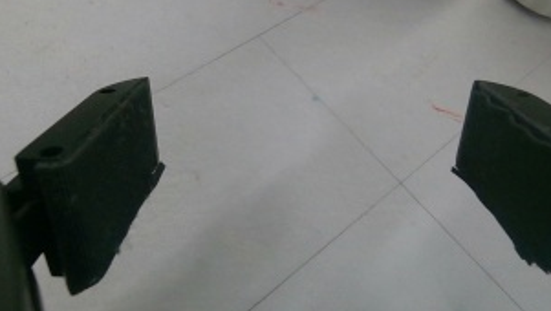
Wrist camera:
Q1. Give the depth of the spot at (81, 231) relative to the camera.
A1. 2.9 inches.

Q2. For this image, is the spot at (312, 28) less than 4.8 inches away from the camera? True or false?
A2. False.

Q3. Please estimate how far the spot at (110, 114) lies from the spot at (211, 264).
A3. 2.9 inches.

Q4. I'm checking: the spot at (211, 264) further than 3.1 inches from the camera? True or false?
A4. True.

